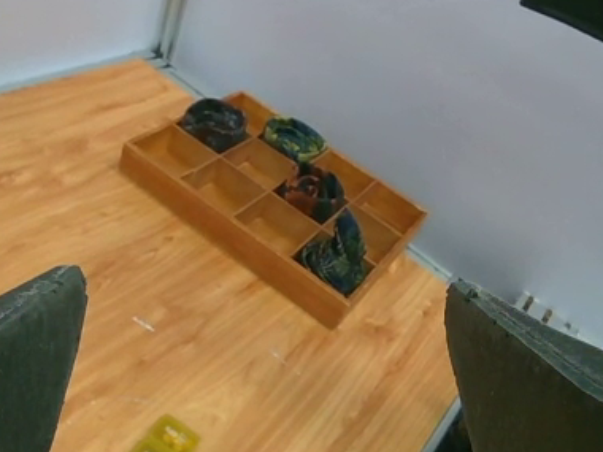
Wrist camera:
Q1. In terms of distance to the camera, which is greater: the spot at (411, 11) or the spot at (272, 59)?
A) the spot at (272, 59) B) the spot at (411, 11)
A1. A

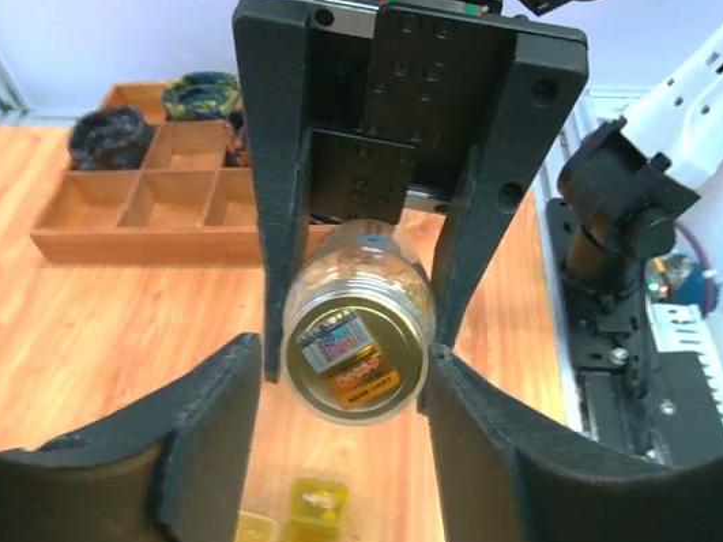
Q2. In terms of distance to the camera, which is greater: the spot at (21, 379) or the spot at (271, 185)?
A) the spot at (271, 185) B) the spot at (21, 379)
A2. B

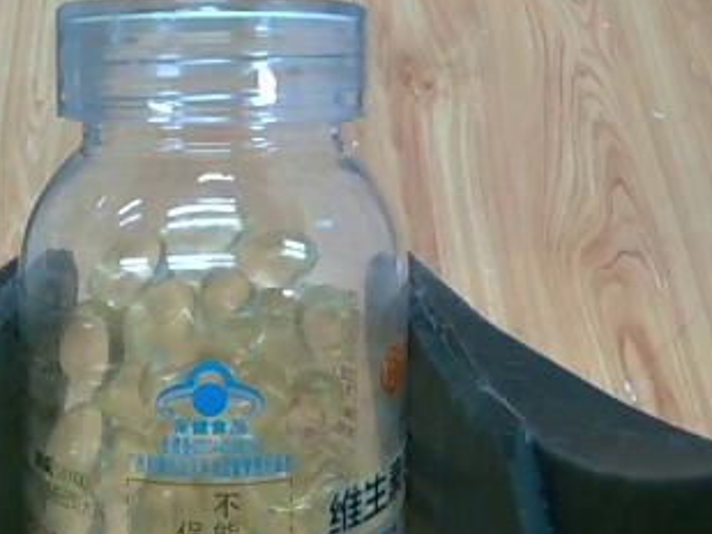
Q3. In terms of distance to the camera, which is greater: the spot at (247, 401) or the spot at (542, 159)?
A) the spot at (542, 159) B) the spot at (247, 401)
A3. A

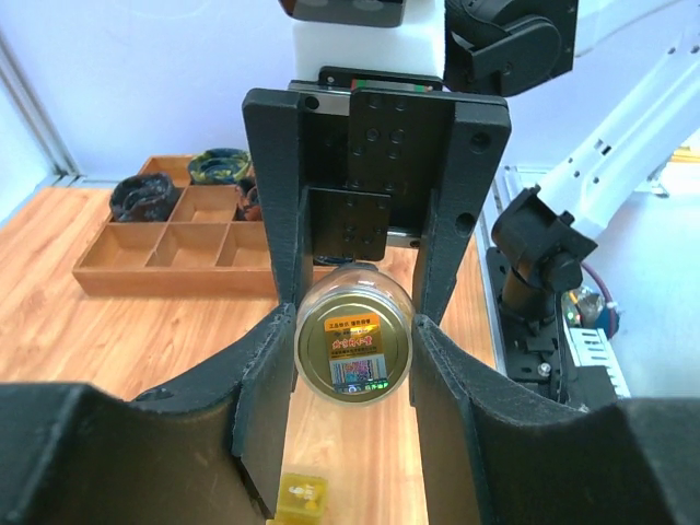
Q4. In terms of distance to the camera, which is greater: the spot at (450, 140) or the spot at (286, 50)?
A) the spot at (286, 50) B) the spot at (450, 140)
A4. A

